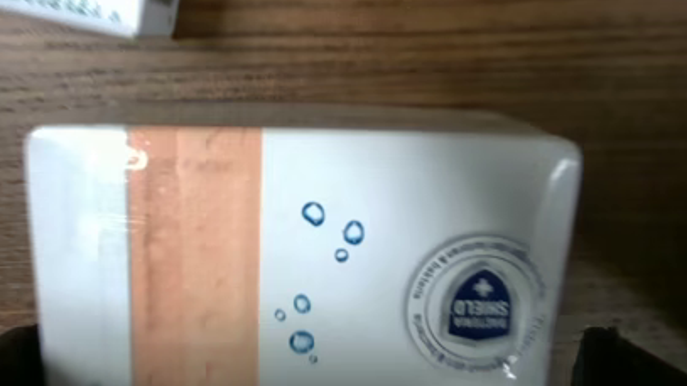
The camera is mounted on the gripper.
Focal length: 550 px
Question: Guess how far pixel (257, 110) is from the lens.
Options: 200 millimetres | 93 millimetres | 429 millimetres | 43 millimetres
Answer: 93 millimetres

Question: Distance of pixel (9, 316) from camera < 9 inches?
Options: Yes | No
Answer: Yes

